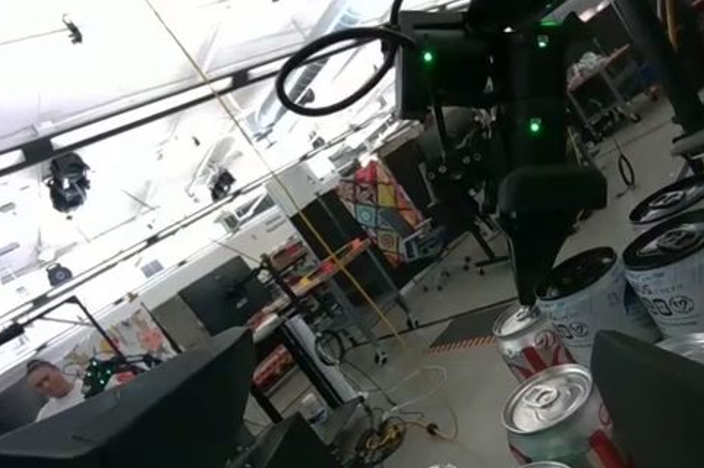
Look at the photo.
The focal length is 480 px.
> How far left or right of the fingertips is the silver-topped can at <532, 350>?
Right: 8.9 centimeters.
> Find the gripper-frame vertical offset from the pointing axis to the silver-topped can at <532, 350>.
Down: 10.5 centimeters.
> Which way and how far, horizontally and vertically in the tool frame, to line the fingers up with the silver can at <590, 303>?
Right: 10.6 centimeters; down: 5.4 centimeters.
